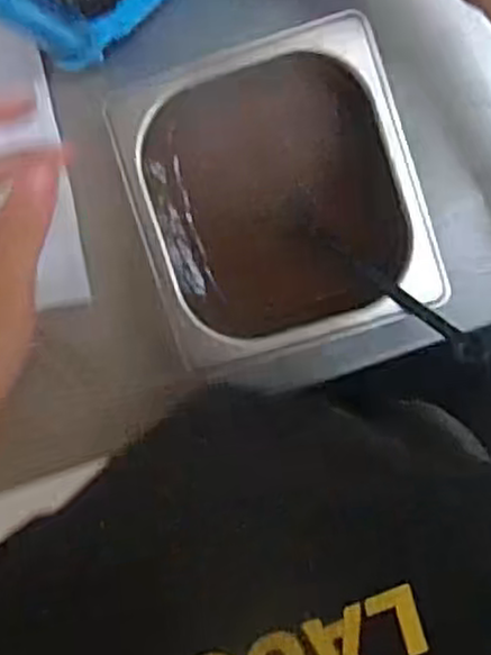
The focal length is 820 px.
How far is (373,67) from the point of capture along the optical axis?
45.6 cm

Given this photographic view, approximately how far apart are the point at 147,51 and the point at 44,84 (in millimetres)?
78

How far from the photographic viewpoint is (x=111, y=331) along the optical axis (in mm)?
596

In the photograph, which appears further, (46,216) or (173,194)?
(173,194)

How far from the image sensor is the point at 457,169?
0.561 m

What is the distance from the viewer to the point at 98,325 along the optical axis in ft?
1.963

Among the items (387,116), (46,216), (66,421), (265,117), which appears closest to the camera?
(46,216)

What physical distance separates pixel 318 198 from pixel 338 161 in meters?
0.027

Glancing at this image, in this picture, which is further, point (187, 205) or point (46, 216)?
point (187, 205)

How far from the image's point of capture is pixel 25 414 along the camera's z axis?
588 mm

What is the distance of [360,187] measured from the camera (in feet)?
1.701

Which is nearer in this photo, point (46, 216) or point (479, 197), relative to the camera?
point (46, 216)

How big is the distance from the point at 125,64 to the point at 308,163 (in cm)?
14.2

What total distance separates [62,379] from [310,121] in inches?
9.95

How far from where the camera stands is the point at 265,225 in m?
0.538

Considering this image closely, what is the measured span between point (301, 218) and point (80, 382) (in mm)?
201

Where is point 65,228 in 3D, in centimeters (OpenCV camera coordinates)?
(-12.7, -7.0, 58.5)

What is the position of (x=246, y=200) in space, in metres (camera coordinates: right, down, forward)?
(0.001, -0.083, 0.535)

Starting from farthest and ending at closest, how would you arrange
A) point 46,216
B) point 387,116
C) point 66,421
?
point 66,421, point 387,116, point 46,216

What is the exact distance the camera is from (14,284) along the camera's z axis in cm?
32.7

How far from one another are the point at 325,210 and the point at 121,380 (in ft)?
0.634

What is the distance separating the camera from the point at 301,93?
1.678 feet

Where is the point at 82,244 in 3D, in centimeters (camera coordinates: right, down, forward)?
(-11.6, -6.0, 59.3)
